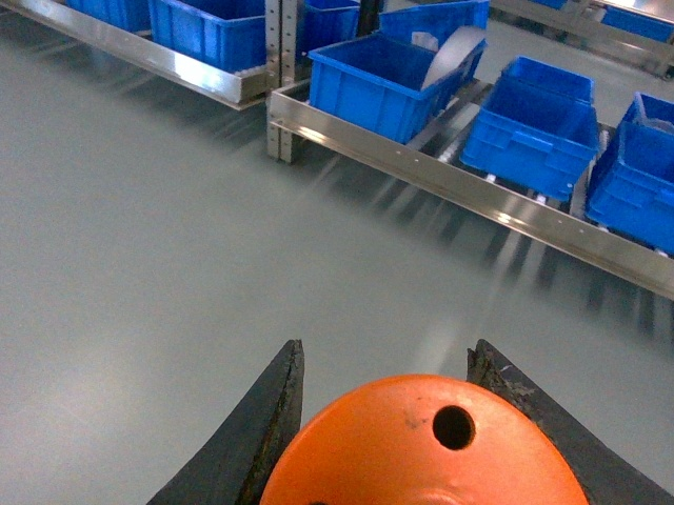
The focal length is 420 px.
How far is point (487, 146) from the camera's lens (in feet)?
3.904

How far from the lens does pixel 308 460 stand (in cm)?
6.6

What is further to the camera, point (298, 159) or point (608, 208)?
point (298, 159)

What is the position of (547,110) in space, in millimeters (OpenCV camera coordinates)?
(703, -523, 1444)

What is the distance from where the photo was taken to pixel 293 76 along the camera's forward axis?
1.402m

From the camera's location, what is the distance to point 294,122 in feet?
4.366

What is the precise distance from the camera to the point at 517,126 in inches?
43.86

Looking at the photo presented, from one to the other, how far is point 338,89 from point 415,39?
1.835ft

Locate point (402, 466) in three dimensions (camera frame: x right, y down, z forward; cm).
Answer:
(0.9, 3.0, 6.1)

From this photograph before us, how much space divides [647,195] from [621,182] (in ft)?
0.218

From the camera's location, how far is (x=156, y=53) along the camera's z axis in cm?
144.6

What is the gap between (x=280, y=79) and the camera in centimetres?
143.2

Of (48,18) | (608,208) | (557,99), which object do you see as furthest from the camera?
(48,18)

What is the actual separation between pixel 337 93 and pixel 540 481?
4.160 ft

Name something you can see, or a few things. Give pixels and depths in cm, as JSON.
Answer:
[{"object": "orange cap", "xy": [421, 447], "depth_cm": 6.2}]

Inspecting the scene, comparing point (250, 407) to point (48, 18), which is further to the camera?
point (48, 18)

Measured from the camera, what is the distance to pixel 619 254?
3.545 ft

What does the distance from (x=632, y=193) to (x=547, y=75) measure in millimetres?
939
